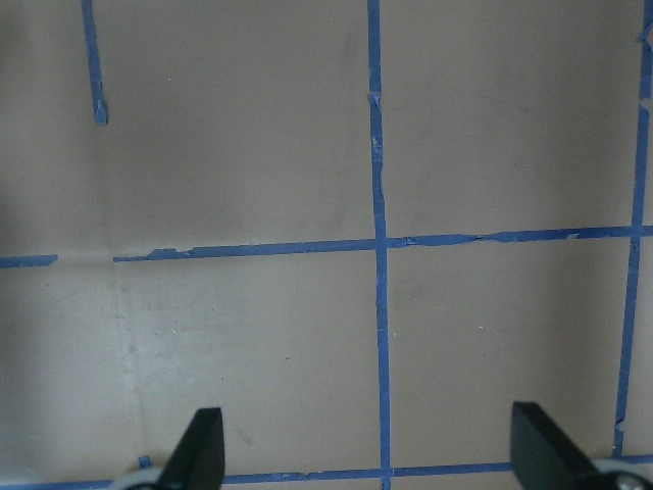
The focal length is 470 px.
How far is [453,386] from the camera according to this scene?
18.31 inches

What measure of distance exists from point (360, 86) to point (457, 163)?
11.0 cm

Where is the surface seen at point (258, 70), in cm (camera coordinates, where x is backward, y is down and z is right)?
(-40.8, -14.8, -6.4)

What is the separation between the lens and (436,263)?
0.441m

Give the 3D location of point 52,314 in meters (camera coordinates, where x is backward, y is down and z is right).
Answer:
(-0.450, 0.070, -0.268)

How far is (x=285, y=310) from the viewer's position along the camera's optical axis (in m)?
0.450

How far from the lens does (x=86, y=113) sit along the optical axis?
1.360 ft

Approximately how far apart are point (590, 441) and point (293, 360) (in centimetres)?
31.3

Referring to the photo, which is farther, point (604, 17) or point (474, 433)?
point (474, 433)

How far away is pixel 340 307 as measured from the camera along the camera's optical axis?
0.449 metres

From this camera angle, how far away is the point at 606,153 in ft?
1.388

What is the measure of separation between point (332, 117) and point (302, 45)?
0.065 m

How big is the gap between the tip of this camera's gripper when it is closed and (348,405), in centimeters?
32.6

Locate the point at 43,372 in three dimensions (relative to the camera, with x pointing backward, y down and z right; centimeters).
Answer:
(-46.1, 12.8, -28.4)

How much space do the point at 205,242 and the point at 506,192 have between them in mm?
280

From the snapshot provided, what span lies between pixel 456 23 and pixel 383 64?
0.071 metres

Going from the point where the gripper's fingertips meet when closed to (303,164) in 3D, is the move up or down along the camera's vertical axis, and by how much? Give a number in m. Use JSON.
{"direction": "up", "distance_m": 0.129}

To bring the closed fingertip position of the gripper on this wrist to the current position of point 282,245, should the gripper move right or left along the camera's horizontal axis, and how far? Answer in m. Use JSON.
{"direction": "left", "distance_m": 0.058}

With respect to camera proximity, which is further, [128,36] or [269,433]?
[269,433]

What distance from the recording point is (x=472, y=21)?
40.2 centimetres

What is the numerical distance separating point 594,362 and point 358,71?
1.175 feet

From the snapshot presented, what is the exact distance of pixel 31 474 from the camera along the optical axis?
1.581 feet

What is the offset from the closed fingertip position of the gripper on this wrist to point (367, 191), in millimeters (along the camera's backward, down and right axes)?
(-269, -106, 21)

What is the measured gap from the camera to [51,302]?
44.7 centimetres
